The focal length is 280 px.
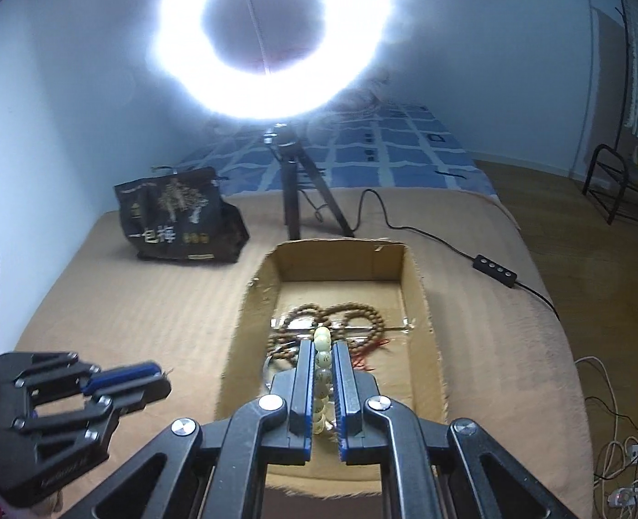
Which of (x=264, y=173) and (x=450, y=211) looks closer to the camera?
(x=450, y=211)

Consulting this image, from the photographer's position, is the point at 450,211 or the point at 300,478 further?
the point at 450,211

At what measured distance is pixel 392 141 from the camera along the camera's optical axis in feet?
2.66

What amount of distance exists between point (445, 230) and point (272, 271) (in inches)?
11.30

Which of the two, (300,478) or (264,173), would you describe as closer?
(300,478)

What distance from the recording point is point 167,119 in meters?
0.83

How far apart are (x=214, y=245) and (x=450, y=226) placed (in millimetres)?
383

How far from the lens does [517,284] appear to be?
32.6 centimetres

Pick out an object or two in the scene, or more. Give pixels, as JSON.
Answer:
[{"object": "cream bead bracelet", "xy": [321, 368]}]

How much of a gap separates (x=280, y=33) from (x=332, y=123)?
0.83m

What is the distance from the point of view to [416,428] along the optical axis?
6.3 cm

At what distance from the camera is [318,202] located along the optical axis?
0.53 m

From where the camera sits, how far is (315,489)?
14.2cm

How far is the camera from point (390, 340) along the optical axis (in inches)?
11.35

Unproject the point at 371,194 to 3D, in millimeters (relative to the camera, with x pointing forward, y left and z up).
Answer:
(535, -102, 127)

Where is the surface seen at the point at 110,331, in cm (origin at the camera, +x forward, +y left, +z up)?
(33.6, 32.3, -10.7)

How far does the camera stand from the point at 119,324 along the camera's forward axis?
13.60 inches

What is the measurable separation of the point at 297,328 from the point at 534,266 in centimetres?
37.9
